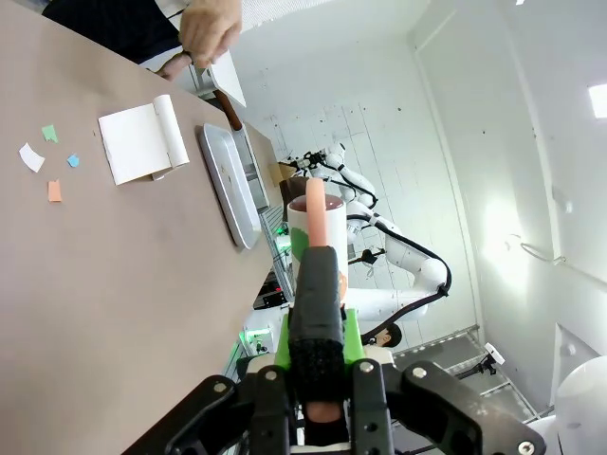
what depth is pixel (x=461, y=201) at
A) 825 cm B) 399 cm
B

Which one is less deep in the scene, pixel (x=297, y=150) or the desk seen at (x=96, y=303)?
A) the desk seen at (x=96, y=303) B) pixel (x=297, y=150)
A

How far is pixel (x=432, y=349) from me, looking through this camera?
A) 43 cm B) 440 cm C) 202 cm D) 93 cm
B

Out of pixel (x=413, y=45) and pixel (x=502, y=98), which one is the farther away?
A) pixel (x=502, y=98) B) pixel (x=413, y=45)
B

